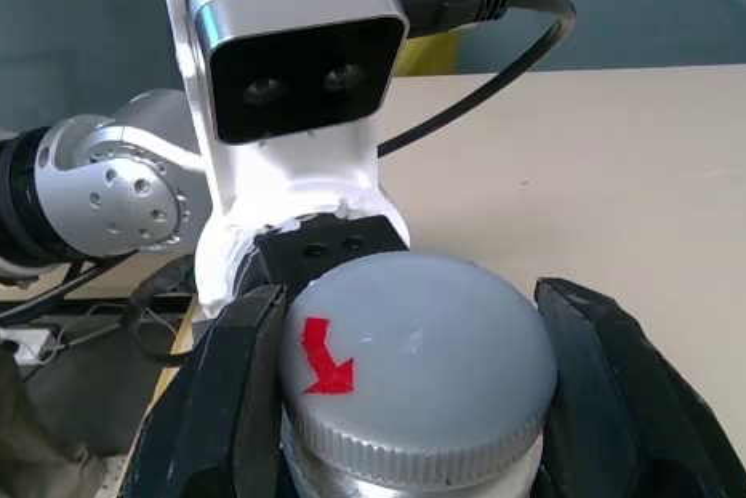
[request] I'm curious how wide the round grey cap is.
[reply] 4.8 cm
